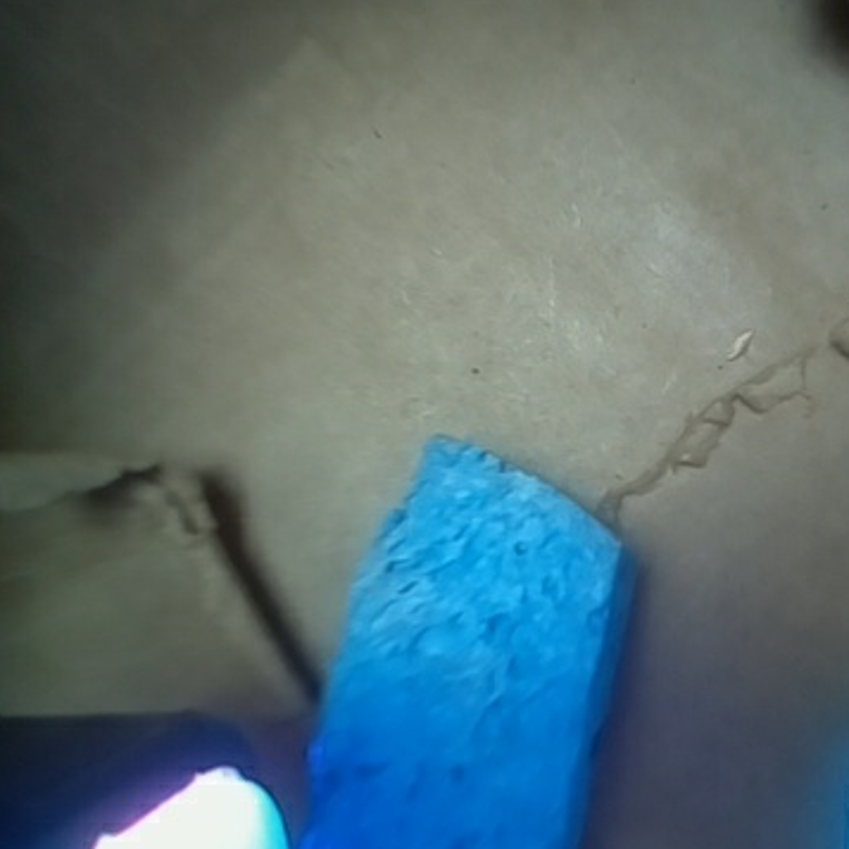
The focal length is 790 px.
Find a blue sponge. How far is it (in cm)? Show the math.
Location: (491, 598)
Edge pixels: (320, 734), (586, 790)
Apparent size = √((586 − 320)² + (790 − 734)²) = 272 px
Real size ≈ 2.6 cm
Depth = focal length × real size / apparent size = 790 × 2.6 / 272 = 7.6 cm
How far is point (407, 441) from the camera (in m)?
0.096
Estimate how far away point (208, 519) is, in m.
0.094
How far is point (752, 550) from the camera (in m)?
0.095
